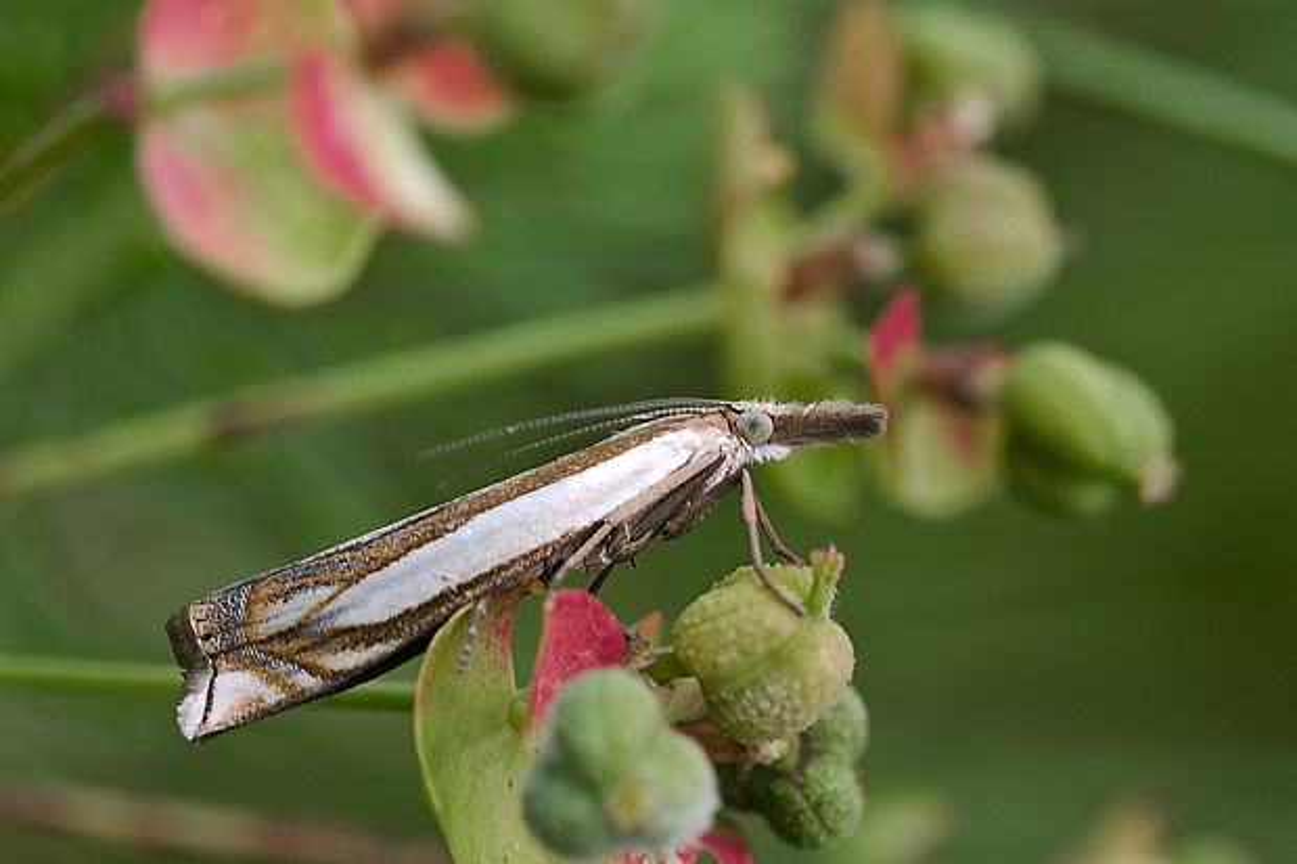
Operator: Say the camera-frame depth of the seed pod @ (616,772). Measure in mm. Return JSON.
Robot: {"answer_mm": 42}
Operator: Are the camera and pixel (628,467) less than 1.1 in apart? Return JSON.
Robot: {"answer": false}
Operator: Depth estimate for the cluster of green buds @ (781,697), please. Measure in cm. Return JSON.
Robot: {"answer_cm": 4.4}
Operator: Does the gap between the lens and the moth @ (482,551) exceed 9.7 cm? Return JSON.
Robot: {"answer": false}
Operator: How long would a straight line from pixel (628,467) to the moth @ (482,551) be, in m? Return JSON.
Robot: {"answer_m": 0.004}
